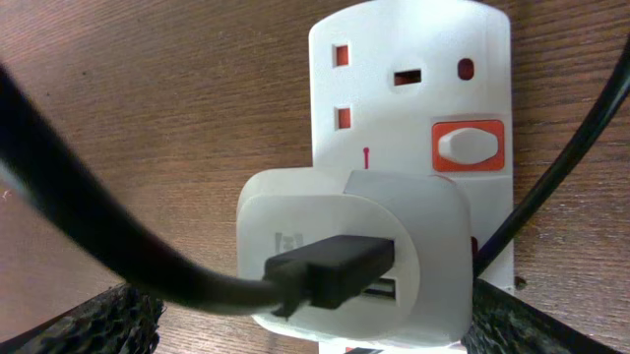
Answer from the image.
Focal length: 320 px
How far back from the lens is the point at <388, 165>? 105mm.
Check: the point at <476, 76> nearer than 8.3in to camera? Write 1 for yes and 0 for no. 1
